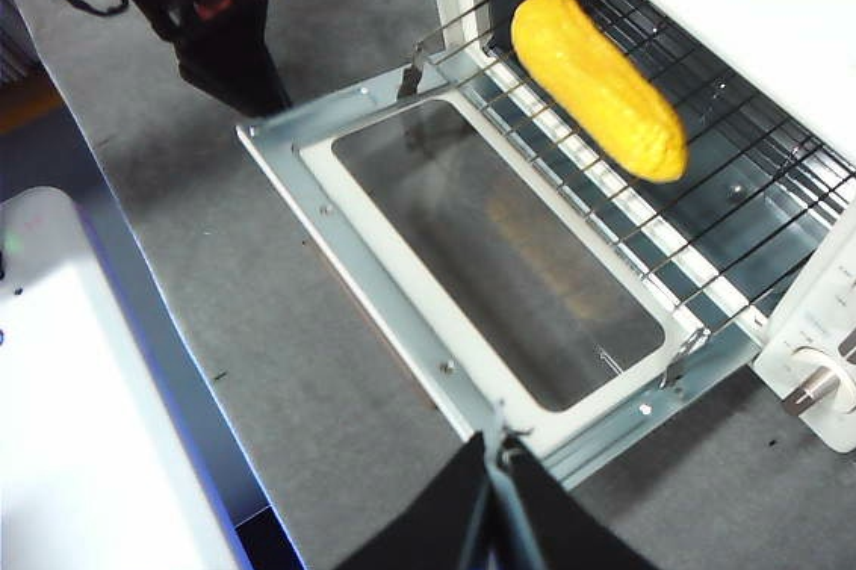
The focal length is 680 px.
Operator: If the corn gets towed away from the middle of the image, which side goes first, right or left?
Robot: right
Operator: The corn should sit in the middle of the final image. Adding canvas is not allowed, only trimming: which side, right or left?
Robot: left
